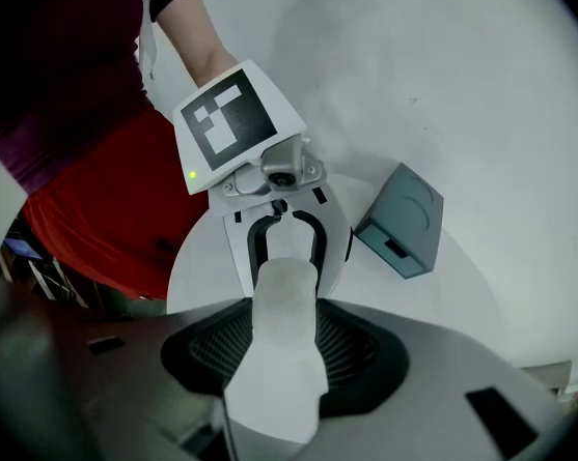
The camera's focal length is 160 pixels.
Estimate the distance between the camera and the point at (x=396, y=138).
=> approx. 12.2 in
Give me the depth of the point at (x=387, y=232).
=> approx. 9.5 in
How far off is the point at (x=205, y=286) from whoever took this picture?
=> approx. 9.2 in
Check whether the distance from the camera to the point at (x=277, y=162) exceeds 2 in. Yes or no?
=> yes
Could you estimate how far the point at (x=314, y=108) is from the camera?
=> approx. 15.4 in
